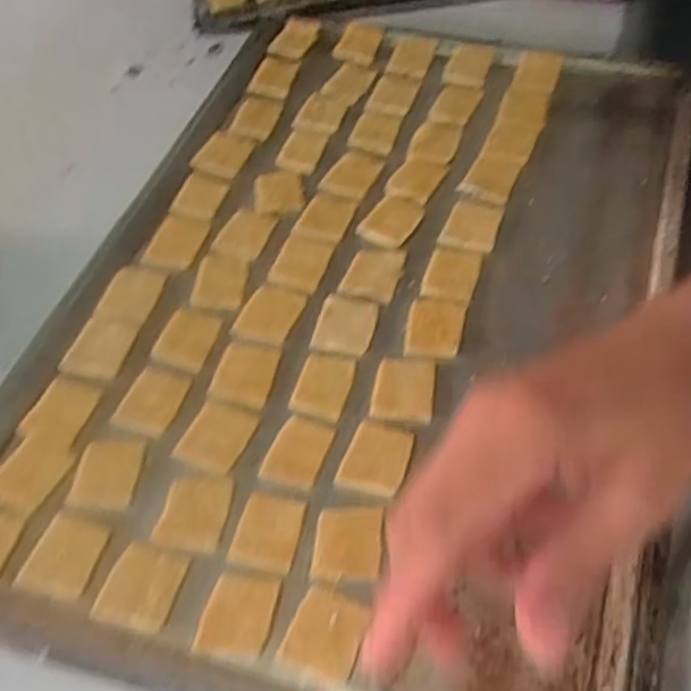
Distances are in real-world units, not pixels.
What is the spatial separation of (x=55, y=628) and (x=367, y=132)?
13.88 inches

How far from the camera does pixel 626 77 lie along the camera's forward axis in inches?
19.65

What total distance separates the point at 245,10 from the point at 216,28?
0.04 m

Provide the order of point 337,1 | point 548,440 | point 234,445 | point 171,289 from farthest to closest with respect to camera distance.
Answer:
1. point 337,1
2. point 171,289
3. point 234,445
4. point 548,440

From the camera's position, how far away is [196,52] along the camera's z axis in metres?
0.66

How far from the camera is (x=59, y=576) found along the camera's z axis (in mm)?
355

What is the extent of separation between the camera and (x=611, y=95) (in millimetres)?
494

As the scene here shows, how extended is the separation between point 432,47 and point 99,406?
1.163 feet

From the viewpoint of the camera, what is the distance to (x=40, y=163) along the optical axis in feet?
1.93

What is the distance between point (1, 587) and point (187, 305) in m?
0.17

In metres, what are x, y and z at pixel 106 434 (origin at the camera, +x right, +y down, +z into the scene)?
(-0.123, 0.045, 0.395)

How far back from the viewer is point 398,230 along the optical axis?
44.4 cm

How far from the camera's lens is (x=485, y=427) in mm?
238

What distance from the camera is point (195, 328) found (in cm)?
43.0

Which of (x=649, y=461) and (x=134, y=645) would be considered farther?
(x=134, y=645)

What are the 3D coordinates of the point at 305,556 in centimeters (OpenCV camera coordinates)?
(-1.7, 9.7, 34.1)

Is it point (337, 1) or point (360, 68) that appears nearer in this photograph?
point (360, 68)

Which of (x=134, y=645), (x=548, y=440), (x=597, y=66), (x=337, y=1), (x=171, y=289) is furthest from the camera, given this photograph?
(x=337, y=1)

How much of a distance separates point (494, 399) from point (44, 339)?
0.982 feet

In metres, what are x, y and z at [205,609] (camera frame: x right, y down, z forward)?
(-0.061, 0.117, 0.335)

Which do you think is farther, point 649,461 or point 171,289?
point 171,289

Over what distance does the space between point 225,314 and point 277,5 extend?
1.179 ft

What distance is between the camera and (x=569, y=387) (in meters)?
0.24
